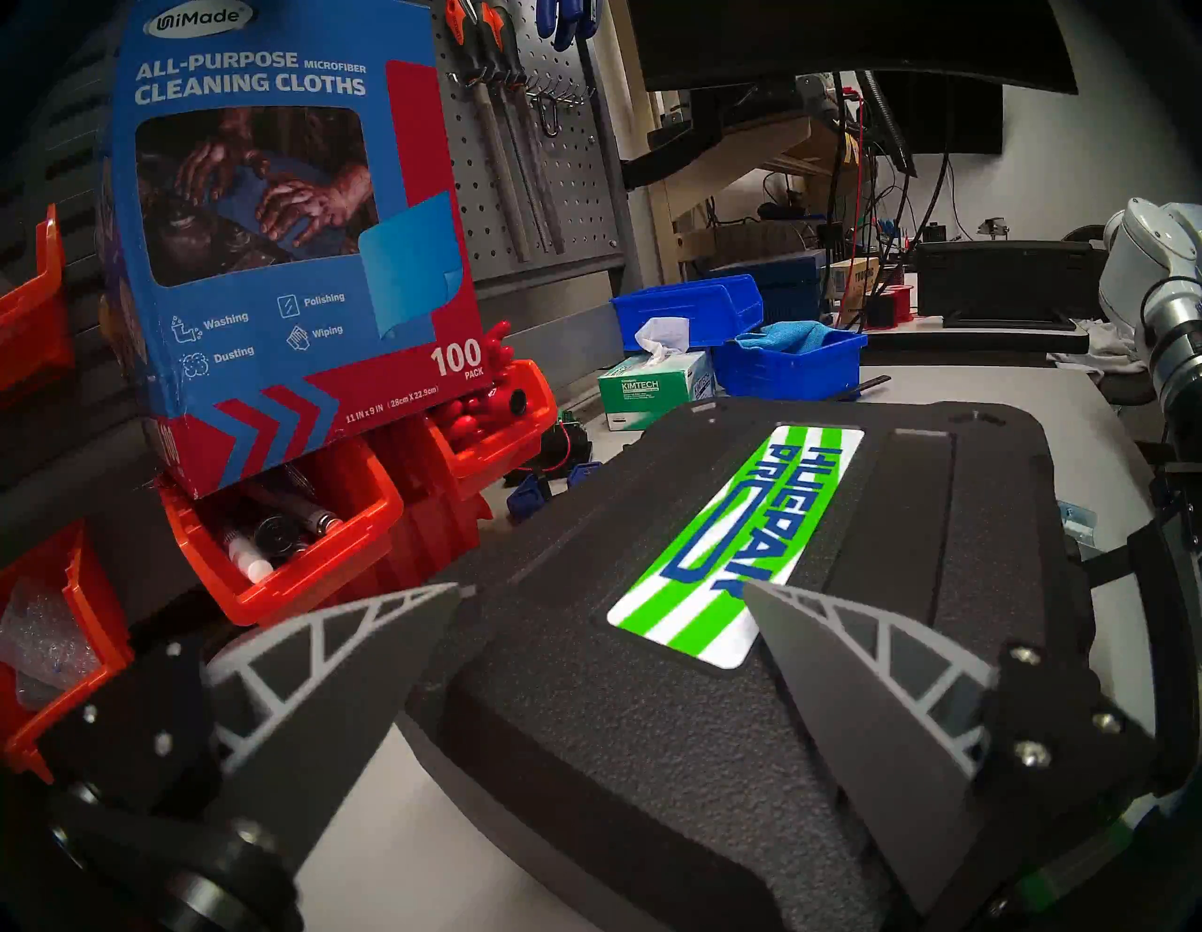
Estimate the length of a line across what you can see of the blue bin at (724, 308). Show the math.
Physical size ≈ 8.4 cm
Edge pixels: (684, 282), (694, 347)
Size in the image = √((694 − 684)² + (347 − 282)²) = 66 px
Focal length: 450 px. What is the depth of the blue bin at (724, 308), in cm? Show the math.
Depth = focal length × physical size ÷ size in the image = 450 × 8.4 ÷ 66 = 57.3 cm
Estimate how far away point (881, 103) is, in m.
0.990
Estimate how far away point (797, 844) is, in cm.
6.8
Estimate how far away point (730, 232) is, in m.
1.070
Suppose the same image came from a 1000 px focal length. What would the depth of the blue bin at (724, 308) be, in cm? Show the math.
Depth = focal length × physical size ÷ size in the image = 1000 × 8.4 ÷ 66 = 127.3 cm
